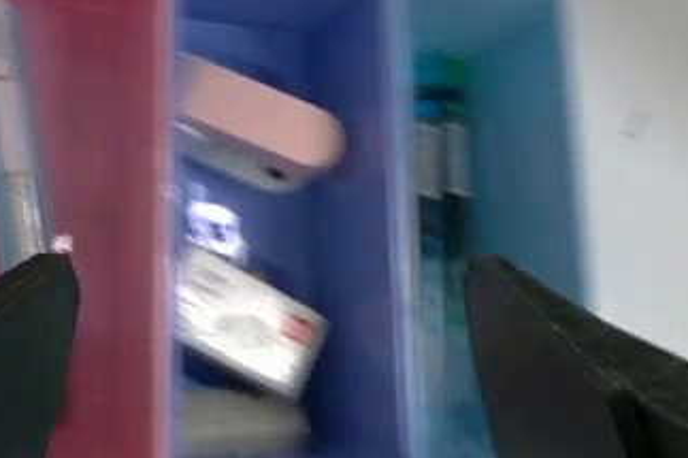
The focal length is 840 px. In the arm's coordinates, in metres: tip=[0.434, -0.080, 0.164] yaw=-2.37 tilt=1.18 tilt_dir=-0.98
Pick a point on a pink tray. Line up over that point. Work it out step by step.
Pink tray: pixel (92, 393)
Where the gripper would land: (151, 314)
Gap right in the image ≈ -0.005 m
Gap up in the image ≈ -0.021 m
Image right, in the arm's axes = (cos(yaw), sin(yaw)) = (cos(-2.37), sin(-2.37)) = (-0.717, -0.697)
Image up, in the arm's axes = (-sin(yaw), cos(yaw)) = (0.697, -0.717)
Move = gap right × image right + gap up × image up = -0.005 × (-0.717, -0.697) + (-0.021) × (0.697, -0.717) = (-0.011, 0.019) m
Goal = tip + move = (0.434, -0.080) + (-0.011, 0.019) = (0.423, -0.061) m
Length of the move = √((-0.011)² + 0.019²) = 0.022 m
Already lined up (within 0.02 m)? 0.022 ≥ 0.02, so no
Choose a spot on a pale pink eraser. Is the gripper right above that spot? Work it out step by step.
Pale pink eraser: pixel (256, 124)
Where the gripper would land: (151, 314)
Gap right in the image ≈ 0.039 m
Gap up in the image ≈ 0.066 m
Image right, in the arm's axes = (cos(yaw), sin(yaw)) = (cos(-2.37), sin(-2.37)) = (-0.717, -0.697)
Image up, in the arm's axes = (-sin(yaw), cos(yaw)) = (0.697, -0.717)
Move = gap right × image right + gap up × image up = 0.039 × (-0.717, -0.697) + 0.066 × (0.697, -0.717) = (0.018, -0.075) m
Goal = tip + move = (0.434, -0.080) + (0.018, -0.075) = (0.452, -0.155) m
Length of the move = √(0.018² + (-0.075)²) = 0.077 m
Lined up (within 0.02 m)? 0.077 ≥ 0.02, so no
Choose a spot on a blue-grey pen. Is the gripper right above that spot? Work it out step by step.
Blue-grey pen: pixel (1, 133)
Where the gripper would land: (151, 314)
Gap right in the image ≈ -0.040 m
Gap up in the image ≈ 0.062 m
Image right, in the arm's axes = (cos(yaw), sin(yaw)) = (cos(-2.37), sin(-2.37)) = (-0.717, -0.697)
Image up, in the arm's axes = (-sin(yaw), cos(yaw)) = (0.697, -0.717)
Move = gap right × image right + gap up × image up = -0.040 × (-0.717, -0.697) + 0.062 × (0.697, -0.717) = (0.072, -0.017) m
Goal = tip + move = (0.434, -0.080) + (0.072, -0.017) = (0.506, -0.097) m
Length of the move = √(0.072² + (-0.017)²) = 0.074 m
Lined up (within 0.02 m)? 0.074 ≥ 0.02, so no
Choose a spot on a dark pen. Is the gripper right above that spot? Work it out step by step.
Dark pen: pixel (452, 158)
Where the gripper would land: (151, 314)
Gap right in the image ≈ 0.133 m
Gap up in the image ≈ 0.071 m
Image right, in the arm's axes = (cos(yaw), sin(yaw)) = (cos(-2.37), sin(-2.37)) = (-0.717, -0.697)
Image up, in the arm's axes = (-sin(yaw), cos(yaw)) = (0.697, -0.717)
Move = gap right × image right + gap up × image up = 0.133 × (-0.717, -0.697) + 0.071 × (0.697, -0.717) = (-0.046, -0.144) m
Goal = tip + move = (0.434, -0.080) + (-0.046, -0.144) = (0.388, -0.224) m
Length of the move = √((-0.046)² + (-0.144)²) = 0.151 m
Lined up (within 0.02 m)? 0.151 ≥ 0.02, so no
